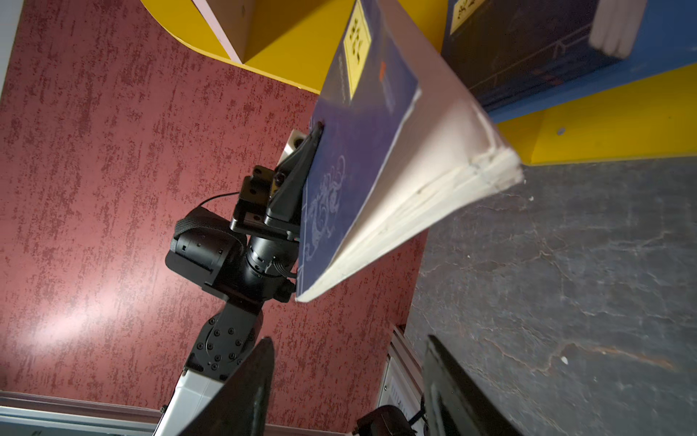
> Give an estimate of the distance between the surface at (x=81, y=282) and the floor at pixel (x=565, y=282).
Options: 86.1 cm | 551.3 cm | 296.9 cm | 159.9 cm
86.1 cm
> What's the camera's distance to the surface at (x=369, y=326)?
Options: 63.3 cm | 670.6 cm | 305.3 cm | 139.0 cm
63.3 cm
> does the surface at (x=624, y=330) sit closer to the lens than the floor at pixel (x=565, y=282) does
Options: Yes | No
Yes
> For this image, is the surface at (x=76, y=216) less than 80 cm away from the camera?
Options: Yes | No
Yes
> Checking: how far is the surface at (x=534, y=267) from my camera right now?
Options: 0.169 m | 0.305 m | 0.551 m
0.305 m
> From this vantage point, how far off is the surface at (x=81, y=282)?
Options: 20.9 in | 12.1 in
20.9 in
